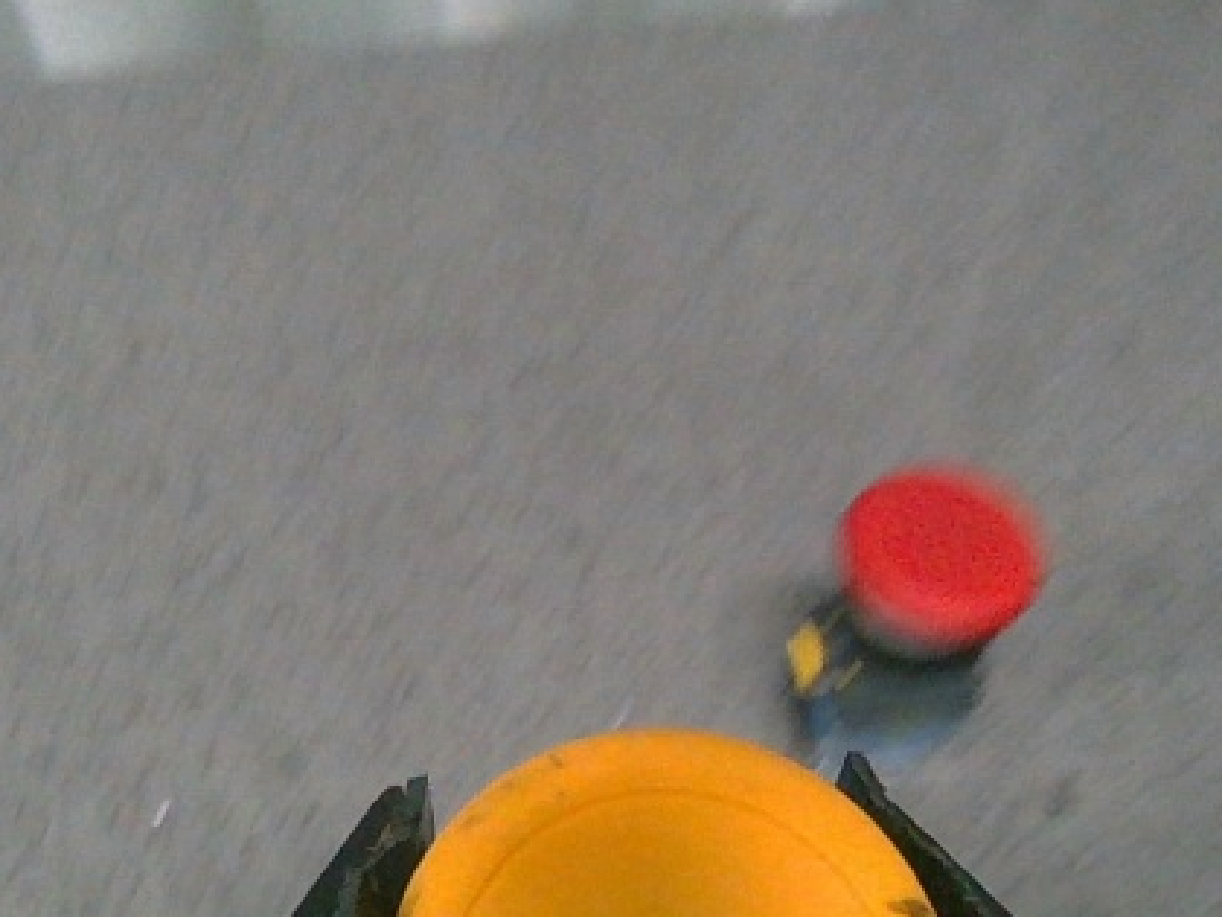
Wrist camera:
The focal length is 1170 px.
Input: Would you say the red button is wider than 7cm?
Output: no
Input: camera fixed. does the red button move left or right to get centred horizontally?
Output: left
